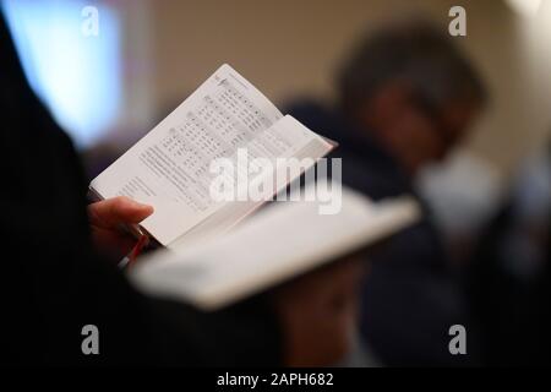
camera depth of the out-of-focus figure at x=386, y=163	3.31 m.
